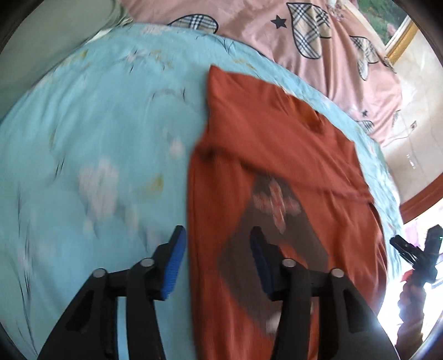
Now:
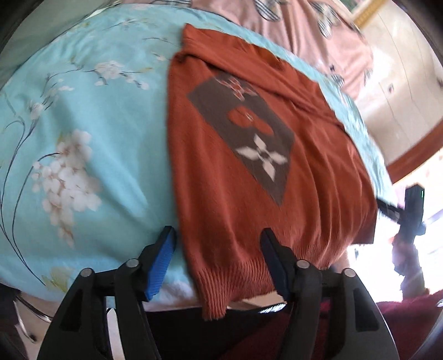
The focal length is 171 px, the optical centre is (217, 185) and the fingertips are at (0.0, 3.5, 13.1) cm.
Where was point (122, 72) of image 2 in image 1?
[118, 200]
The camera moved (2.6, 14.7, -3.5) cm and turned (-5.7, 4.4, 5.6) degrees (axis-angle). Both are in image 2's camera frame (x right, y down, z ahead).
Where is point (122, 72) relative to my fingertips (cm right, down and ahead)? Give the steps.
In image 1: (118, 200)
Lens distortion: too large to triangulate
Estimated depth ~ 14.8 cm
Right of the camera ~ -11.4 cm
Down from the camera ~ -13.6 cm
From the fingertips = (right, down, depth) - fingertips = (-11.4, -13.6, 14.8) - (0.0, 3.5, 13.1) = (-11.4, -17.1, 1.7) cm
Between the fingers? no
